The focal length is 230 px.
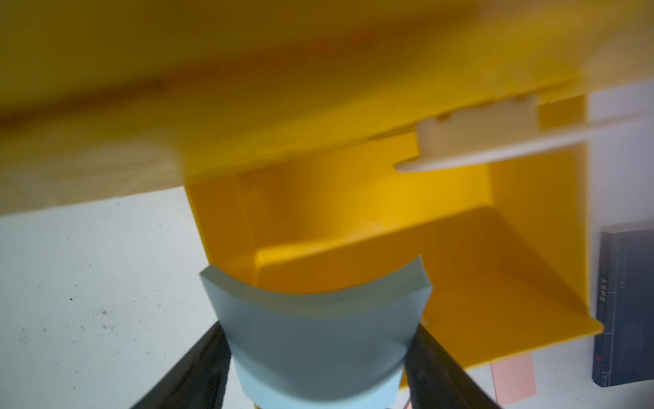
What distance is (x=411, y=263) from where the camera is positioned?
8.3 cm

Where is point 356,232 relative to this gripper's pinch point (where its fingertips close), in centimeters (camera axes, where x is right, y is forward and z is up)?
(2.5, 8.1, 2.9)

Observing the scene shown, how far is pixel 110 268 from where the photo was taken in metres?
0.235

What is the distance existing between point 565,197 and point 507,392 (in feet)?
0.979

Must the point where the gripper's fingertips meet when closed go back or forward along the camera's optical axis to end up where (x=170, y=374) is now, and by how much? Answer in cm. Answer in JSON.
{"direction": "back", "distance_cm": 2.9}

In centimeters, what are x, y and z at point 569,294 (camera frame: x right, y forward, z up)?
(13.8, 12.8, -4.8)

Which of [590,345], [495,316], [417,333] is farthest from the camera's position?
[590,345]

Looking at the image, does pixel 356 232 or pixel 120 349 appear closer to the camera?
pixel 356 232

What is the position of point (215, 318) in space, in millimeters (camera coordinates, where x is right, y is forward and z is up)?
(-117, 249, -119)

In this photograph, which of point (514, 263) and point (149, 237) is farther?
point (149, 237)

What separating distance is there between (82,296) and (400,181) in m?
0.330

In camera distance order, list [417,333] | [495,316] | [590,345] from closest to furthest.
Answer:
[417,333], [495,316], [590,345]

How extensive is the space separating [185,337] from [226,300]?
0.232 m

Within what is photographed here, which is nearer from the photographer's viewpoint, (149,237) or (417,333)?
(417,333)

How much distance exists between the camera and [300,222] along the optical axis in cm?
17.5

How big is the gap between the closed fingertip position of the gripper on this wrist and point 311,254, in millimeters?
85

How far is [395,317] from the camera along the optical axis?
0.249ft

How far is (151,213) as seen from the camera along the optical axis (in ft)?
0.756

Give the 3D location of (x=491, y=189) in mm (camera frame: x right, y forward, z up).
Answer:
(123, 167, 8)

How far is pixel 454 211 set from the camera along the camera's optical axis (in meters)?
0.173

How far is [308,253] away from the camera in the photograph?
179 millimetres

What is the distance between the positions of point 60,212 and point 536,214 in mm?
397

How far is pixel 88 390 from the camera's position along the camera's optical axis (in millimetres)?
249

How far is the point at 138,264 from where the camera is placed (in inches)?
9.29

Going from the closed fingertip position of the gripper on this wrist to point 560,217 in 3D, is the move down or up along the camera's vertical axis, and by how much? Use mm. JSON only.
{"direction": "up", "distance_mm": 43}

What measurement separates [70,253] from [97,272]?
3.0 cm

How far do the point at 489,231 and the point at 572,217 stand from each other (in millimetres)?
53
